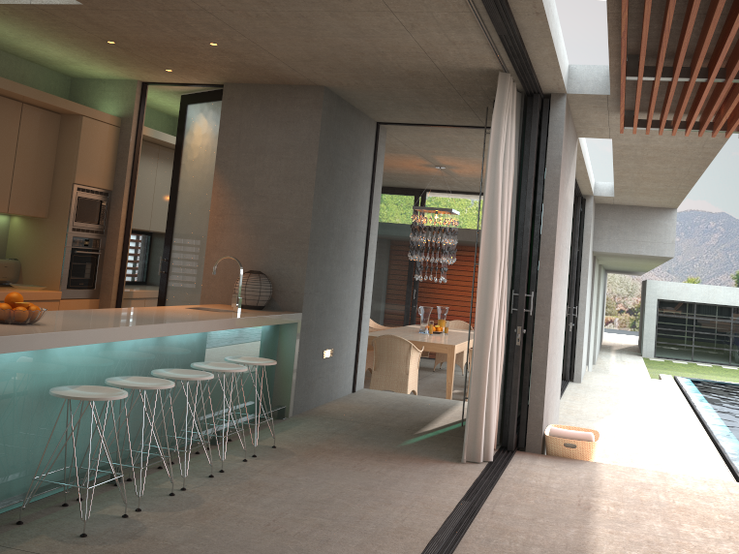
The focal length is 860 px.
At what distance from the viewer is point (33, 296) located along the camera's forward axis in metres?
7.29

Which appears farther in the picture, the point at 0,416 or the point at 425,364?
the point at 425,364

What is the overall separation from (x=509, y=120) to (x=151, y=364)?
324 centimetres

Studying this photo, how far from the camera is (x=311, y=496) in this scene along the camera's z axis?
5176mm

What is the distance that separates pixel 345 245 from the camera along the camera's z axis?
866 cm

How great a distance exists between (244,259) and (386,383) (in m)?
3.33

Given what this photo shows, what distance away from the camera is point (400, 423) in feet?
25.5

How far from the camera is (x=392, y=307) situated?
16.8 meters

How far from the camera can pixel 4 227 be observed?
25.5ft

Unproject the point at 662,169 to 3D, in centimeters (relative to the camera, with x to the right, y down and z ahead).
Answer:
(380, -139, 1093)

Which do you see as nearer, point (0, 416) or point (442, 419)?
point (0, 416)

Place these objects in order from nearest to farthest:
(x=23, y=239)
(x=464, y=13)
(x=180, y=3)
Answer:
(x=464, y=13) < (x=180, y=3) < (x=23, y=239)

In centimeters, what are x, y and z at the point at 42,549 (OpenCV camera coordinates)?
(-144, 119, 395)

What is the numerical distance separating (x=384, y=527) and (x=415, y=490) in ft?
2.75

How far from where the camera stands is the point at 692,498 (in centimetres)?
602

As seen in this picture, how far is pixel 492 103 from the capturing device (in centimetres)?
772

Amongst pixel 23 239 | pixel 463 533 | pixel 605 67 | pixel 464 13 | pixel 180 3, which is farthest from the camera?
pixel 23 239

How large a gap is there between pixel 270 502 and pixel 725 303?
28.5 metres

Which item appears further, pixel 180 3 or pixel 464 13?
pixel 180 3

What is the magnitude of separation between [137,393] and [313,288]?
265 cm

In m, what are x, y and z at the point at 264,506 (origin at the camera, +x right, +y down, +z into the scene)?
(-0.57, 1.25, 4.90)

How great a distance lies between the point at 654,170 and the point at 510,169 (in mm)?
5213

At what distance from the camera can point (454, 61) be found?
6.30 metres
